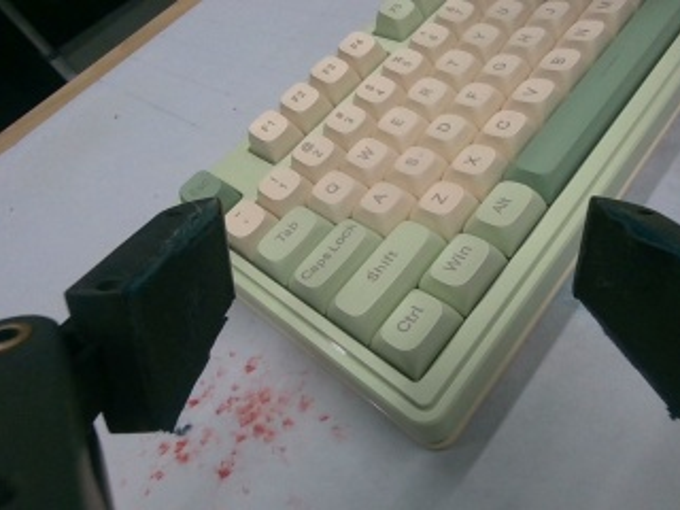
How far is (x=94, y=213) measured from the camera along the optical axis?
10.77 inches

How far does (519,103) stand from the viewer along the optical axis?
0.528ft

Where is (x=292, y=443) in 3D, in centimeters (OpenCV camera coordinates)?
(-1.5, 6.1, 15.1)

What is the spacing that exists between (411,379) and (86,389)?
0.268 ft

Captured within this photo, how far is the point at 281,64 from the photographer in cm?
29.9

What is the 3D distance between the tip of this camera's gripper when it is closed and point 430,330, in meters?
0.03

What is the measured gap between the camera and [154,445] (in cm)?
17.0

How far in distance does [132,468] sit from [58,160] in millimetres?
242

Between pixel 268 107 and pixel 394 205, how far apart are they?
6.00 inches

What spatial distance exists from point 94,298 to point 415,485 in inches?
4.00

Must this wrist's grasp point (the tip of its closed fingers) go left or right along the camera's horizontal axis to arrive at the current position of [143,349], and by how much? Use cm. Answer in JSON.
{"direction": "left", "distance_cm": 4.5}

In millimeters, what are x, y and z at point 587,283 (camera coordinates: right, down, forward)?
(52, 6, 93)

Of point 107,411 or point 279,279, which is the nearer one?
point 107,411

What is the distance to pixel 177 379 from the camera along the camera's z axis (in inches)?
3.27

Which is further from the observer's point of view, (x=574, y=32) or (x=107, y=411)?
(x=574, y=32)

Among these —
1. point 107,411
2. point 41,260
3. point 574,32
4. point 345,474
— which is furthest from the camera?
point 41,260

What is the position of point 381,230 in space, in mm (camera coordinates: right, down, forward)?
(14, -8, 154)

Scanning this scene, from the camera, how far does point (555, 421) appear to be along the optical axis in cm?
12.5

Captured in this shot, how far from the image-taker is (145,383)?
7.5 centimetres

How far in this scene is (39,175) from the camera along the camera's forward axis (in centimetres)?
32.5

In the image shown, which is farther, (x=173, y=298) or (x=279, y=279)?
(x=279, y=279)

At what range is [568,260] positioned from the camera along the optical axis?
14.0cm

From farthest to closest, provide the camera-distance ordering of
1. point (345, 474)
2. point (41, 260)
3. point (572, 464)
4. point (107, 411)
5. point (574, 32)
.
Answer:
point (41, 260) → point (574, 32) → point (345, 474) → point (572, 464) → point (107, 411)

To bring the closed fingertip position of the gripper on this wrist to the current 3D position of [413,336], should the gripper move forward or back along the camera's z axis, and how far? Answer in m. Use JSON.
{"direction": "forward", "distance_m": 0.019}

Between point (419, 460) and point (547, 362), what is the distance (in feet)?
0.16

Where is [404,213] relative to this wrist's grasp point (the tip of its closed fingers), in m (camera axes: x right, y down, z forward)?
(0.008, -0.010, 0.048)

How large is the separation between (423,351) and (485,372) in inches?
0.78
